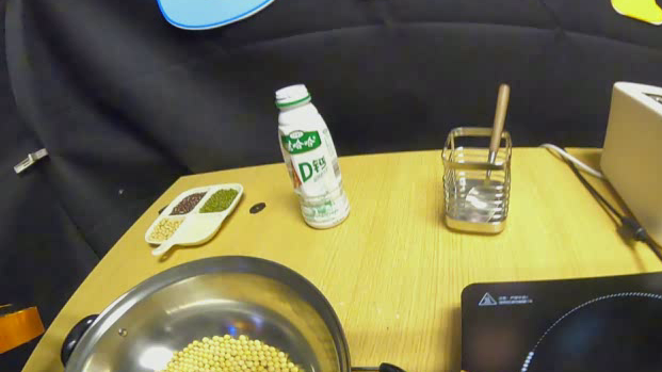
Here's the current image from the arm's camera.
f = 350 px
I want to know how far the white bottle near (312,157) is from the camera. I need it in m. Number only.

0.421

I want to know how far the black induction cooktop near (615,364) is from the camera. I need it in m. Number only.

0.157

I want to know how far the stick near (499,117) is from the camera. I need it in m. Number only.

0.398

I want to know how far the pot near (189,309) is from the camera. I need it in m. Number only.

0.330

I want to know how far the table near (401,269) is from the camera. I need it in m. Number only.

0.378

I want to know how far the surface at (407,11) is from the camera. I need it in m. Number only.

0.591

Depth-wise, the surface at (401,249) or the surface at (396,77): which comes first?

surface at (401,249)

